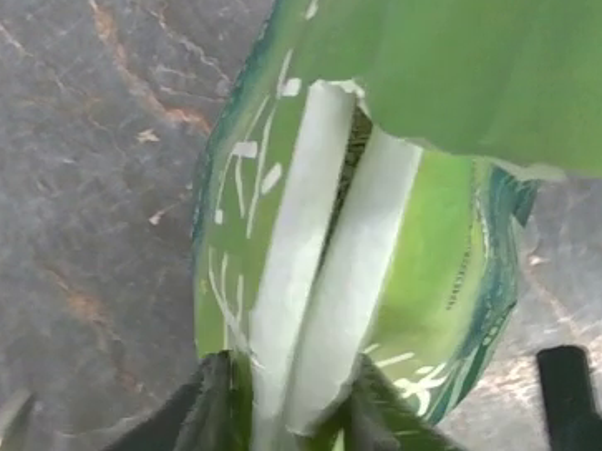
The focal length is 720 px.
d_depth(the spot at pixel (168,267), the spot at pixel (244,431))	222mm
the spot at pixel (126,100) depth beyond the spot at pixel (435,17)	297mm
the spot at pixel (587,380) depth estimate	315mm
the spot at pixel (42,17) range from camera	417mm
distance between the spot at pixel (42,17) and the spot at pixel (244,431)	354mm
